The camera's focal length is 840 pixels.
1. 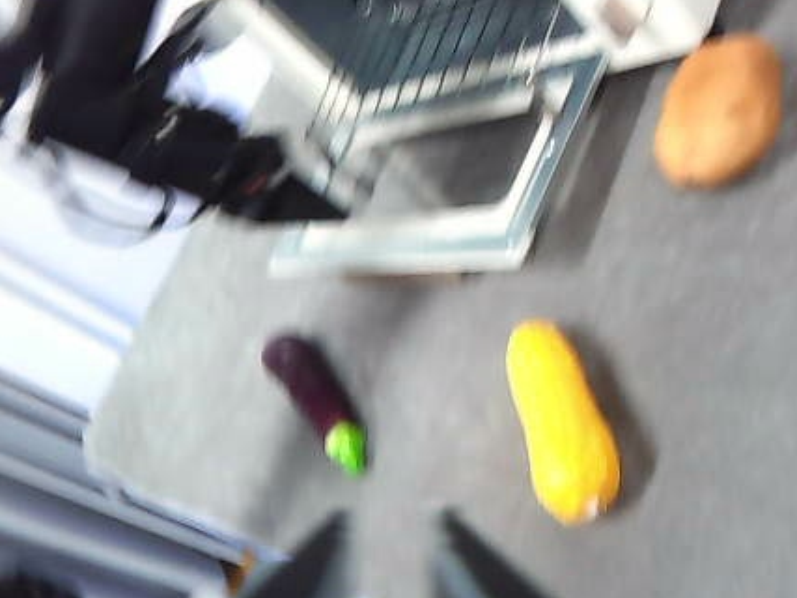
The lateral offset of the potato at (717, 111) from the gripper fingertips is 17 cm to the right.
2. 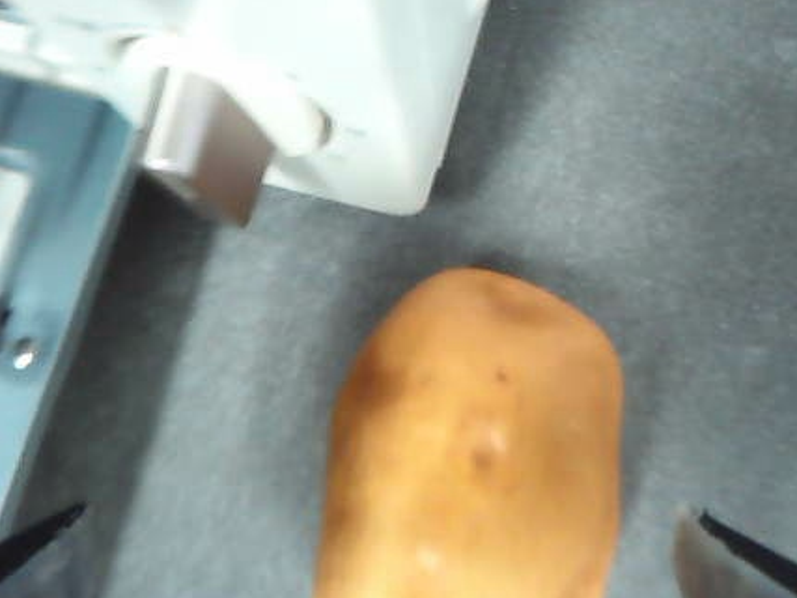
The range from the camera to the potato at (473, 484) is 16 cm.
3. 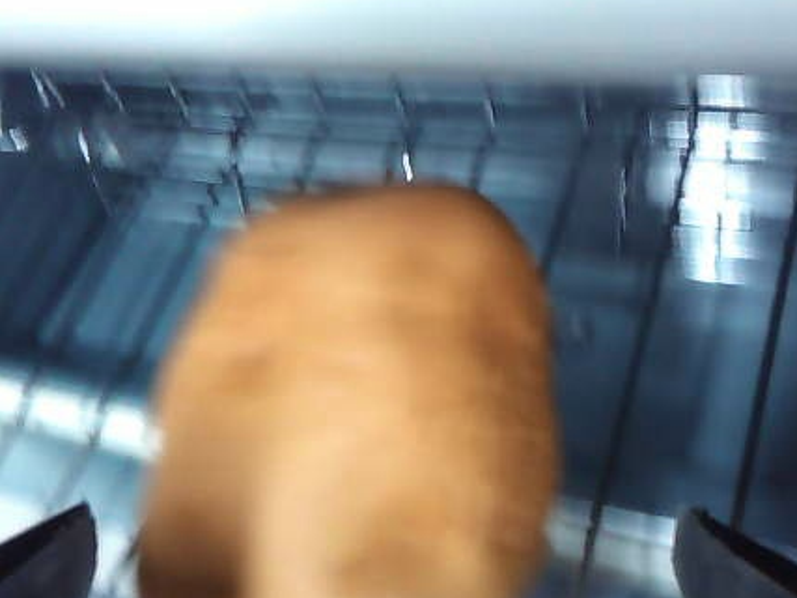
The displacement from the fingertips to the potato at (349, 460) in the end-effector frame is 1 cm to the left, 3 cm up and 3 cm back.
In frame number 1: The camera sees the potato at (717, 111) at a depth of 46 cm.
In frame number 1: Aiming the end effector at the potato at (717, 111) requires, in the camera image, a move up.
